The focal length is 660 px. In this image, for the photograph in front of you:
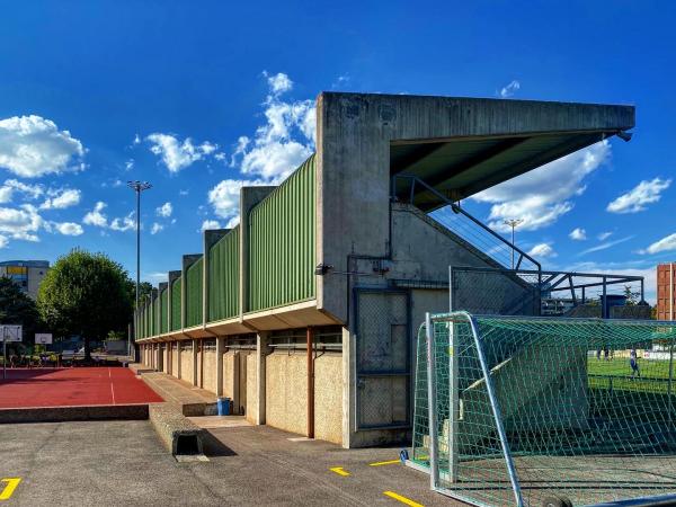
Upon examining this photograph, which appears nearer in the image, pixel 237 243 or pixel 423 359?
pixel 423 359

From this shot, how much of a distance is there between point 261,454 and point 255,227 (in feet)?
25.4

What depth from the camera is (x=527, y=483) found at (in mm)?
9773

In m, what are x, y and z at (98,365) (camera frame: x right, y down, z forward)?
(-23.16, 10.84, 63.72)

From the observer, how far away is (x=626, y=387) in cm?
1605

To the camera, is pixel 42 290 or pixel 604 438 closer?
pixel 604 438

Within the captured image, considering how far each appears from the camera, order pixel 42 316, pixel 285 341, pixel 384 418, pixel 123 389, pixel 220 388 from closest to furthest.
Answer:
pixel 384 418 → pixel 285 341 → pixel 220 388 → pixel 123 389 → pixel 42 316

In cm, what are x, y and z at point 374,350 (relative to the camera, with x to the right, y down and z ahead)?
(76, 203, 1375)

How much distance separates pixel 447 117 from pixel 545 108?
2.39 metres

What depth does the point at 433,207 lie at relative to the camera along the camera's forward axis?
23.1 metres

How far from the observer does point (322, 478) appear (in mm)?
10531

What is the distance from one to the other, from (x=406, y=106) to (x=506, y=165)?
17.2 ft

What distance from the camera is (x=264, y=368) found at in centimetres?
1953

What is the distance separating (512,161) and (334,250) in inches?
275

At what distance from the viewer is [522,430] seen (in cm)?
1353

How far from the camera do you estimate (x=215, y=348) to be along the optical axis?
28625 mm

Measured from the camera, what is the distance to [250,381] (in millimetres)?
20766

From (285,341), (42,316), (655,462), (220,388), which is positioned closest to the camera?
(655,462)

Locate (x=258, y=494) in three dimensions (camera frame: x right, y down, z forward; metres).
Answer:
(-1.15, 3.47, 9.51)

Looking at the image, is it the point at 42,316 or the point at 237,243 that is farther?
the point at 42,316

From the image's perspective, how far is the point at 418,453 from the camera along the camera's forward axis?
12.3m

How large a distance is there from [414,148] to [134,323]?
63.9 meters

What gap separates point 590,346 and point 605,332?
4.92ft
